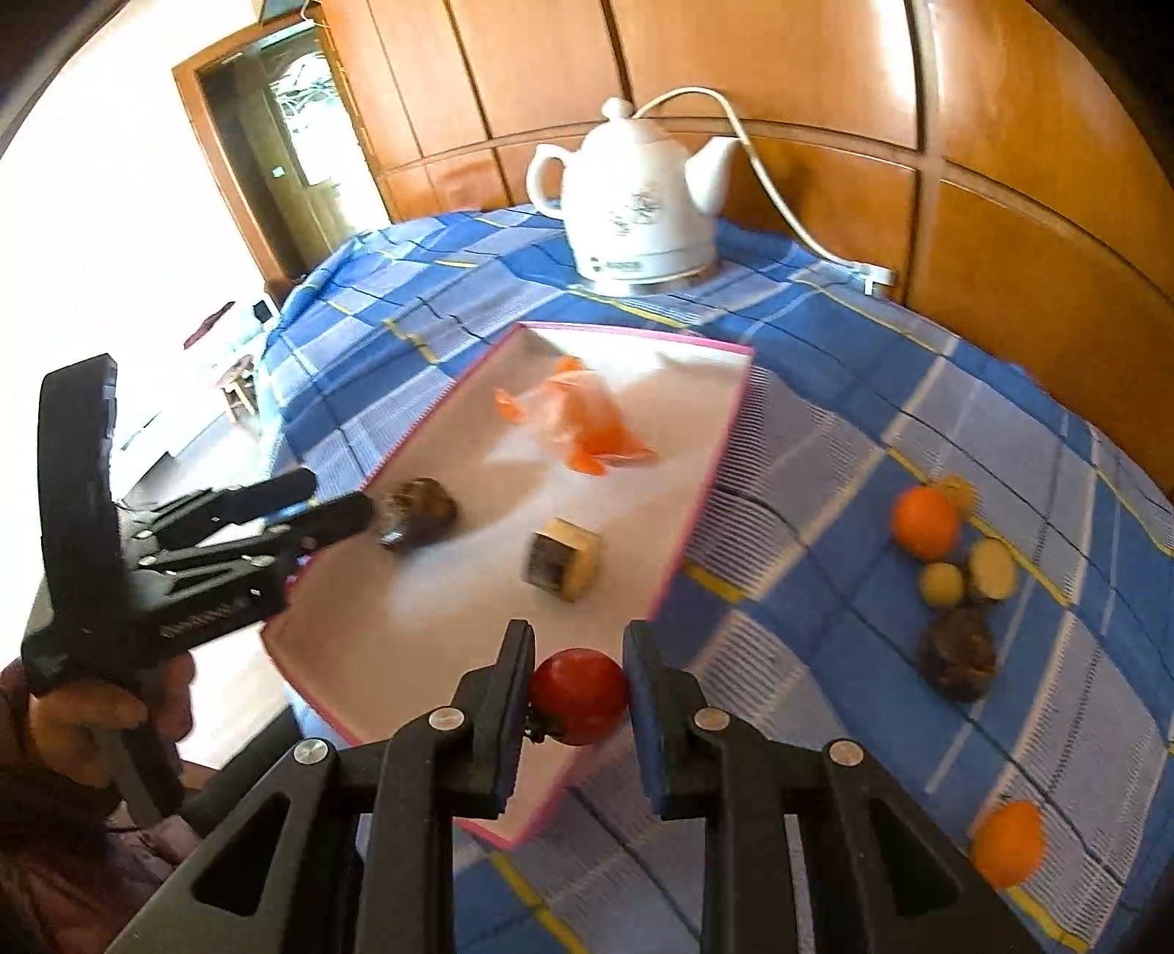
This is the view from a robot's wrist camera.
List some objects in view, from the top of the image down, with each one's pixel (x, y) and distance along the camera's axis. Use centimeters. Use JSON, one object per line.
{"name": "white electric kettle", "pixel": [640, 211], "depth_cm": 32.3}
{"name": "orange plastic wrapper", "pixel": [574, 409], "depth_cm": 22.5}
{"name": "light brown round object", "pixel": [960, 492], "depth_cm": 18.5}
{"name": "dark brown mushroom", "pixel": [420, 511], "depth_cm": 23.6}
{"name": "orange fruit", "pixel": [927, 524], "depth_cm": 17.3}
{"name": "beige and black block", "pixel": [563, 558], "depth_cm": 19.0}
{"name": "light brown round object", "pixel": [941, 584], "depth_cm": 16.4}
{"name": "white tray", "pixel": [375, 639], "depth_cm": 22.0}

